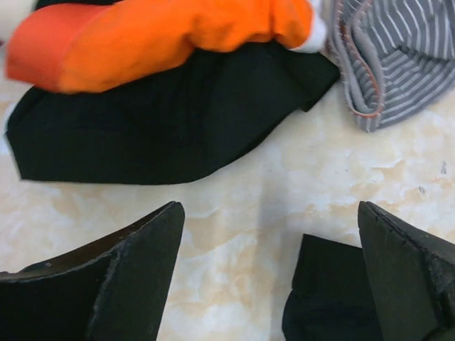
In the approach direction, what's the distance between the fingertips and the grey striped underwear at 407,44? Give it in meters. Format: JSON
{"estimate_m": 0.139}
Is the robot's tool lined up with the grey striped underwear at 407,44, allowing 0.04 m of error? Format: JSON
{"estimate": false}
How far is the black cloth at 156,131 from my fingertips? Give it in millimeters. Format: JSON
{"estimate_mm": 117}
